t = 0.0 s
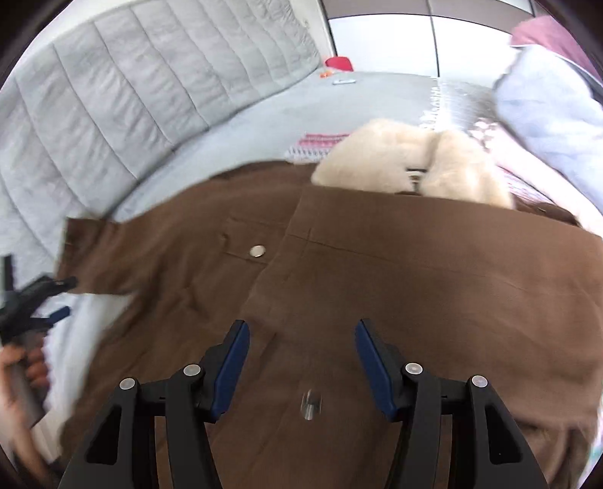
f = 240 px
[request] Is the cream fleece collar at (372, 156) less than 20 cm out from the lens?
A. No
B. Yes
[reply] A. No
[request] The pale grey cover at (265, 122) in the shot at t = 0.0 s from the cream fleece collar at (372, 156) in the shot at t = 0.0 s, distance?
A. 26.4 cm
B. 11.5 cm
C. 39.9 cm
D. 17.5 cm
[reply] C. 39.9 cm
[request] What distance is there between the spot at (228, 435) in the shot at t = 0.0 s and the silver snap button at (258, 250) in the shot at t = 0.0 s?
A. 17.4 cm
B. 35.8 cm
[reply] A. 17.4 cm
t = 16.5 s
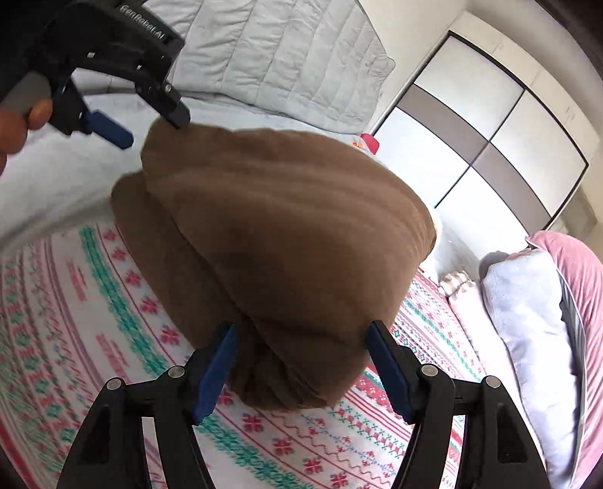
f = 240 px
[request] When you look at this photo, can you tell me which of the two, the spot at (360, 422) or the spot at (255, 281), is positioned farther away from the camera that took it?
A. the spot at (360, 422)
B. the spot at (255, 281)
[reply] A. the spot at (360, 422)
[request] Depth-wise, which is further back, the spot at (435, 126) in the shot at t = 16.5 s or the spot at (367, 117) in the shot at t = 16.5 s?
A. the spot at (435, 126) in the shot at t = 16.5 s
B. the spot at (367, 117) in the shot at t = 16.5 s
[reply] A. the spot at (435, 126) in the shot at t = 16.5 s
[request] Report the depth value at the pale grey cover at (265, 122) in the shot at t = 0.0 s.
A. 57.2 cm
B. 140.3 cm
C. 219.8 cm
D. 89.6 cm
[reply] A. 57.2 cm
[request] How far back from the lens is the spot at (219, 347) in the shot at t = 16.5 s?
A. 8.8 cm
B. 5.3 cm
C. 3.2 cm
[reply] A. 8.8 cm
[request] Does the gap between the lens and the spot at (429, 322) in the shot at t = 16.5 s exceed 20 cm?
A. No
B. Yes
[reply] B. Yes
